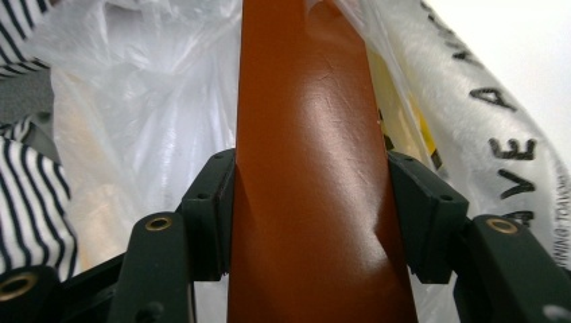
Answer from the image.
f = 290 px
The distance between the lens and point (204, 264) is 0.076 meters.
In the real scene, point (315, 72) and point (247, 42) are separated by 0.033 meters, point to point.
As for point (247, 42) and point (463, 209), the farther away is point (247, 42).
The 3D distance between point (257, 205) and point (556, 72) comes to 0.247 meters.
Of point (556, 72) and point (315, 72), the lower depth value goes to point (315, 72).
The range from the camera to point (77, 102) is 0.189 meters.
Measured point to point, point (204, 264) and point (463, 209) are 0.066 meters apart.
